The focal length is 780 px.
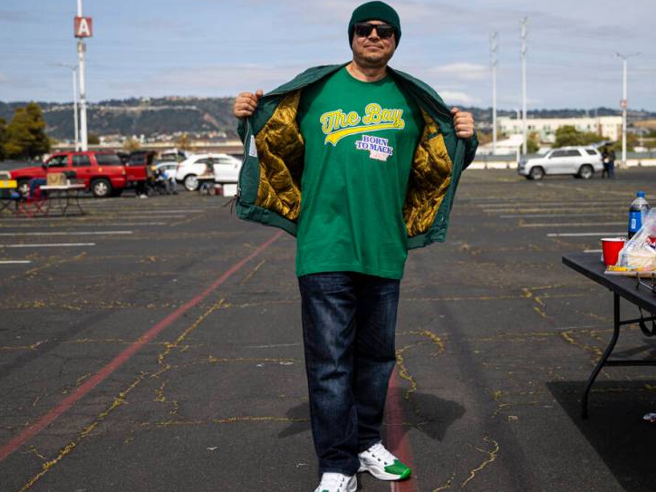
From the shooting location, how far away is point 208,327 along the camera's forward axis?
7.11 m

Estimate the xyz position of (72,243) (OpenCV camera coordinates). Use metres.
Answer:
(-4.63, -0.05, 14.39)

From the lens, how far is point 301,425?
450 centimetres

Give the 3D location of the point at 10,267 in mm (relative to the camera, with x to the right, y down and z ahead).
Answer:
(-4505, 306, 11330)

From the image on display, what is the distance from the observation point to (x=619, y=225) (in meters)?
15.5

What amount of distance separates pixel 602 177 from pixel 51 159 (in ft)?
90.2

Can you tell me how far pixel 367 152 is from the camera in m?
3.45

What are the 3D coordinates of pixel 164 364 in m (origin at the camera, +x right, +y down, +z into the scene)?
(-1.21, 0.88, 5.87)

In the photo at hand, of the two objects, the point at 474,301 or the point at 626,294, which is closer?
the point at 626,294

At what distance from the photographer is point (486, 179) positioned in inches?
1676

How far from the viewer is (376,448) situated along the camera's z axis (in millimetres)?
3795

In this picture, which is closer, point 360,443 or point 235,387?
point 360,443

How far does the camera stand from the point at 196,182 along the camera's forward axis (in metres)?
33.9

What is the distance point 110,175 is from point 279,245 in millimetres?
18186

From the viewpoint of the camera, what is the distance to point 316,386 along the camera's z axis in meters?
3.50

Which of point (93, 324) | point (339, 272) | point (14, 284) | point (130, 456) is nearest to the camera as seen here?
point (339, 272)

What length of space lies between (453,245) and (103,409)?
29.2 feet

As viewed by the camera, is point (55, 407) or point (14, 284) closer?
point (55, 407)

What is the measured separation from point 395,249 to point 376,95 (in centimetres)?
70

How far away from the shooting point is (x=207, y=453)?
4.10 m

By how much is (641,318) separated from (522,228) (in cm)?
1075

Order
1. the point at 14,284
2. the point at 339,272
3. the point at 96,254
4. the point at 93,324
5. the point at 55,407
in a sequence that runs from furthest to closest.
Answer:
1. the point at 96,254
2. the point at 14,284
3. the point at 93,324
4. the point at 55,407
5. the point at 339,272

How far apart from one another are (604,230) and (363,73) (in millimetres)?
12206
